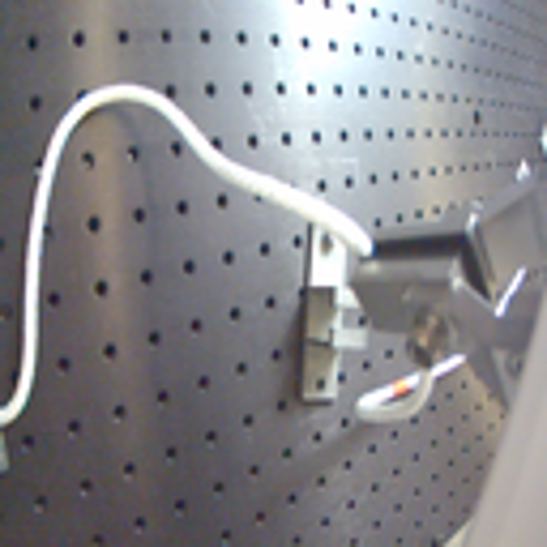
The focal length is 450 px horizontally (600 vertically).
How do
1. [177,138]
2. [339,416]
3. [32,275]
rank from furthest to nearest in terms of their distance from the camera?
[339,416] → [177,138] → [32,275]

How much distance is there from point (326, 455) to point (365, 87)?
0.202 m

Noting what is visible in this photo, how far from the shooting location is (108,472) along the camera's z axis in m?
0.217

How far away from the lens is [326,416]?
298mm

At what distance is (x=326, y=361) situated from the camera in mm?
293

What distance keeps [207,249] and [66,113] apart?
0.096m

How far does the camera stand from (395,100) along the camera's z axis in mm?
339

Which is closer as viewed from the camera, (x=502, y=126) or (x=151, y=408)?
(x=151, y=408)

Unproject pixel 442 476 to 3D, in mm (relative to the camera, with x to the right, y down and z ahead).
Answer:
(150, 136, 375)

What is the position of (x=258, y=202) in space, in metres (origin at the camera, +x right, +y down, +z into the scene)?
(-0.011, -0.033, 0.269)

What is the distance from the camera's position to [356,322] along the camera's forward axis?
0.313 metres

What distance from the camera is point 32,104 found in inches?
7.94

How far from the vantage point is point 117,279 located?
0.221m

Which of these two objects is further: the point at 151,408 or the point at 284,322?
the point at 284,322

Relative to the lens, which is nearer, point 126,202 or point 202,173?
point 126,202

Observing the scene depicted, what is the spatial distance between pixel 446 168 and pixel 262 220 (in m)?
0.203

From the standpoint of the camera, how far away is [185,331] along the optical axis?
0.243 m

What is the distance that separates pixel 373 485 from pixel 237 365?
145 millimetres

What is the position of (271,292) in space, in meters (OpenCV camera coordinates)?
(-0.004, 0.007, 0.273)

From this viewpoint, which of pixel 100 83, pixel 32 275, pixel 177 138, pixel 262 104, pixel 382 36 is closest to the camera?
pixel 32 275

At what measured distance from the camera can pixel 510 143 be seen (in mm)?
451

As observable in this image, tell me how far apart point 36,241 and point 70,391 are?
5.9cm

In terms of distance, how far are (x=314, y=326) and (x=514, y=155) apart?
1.081 feet
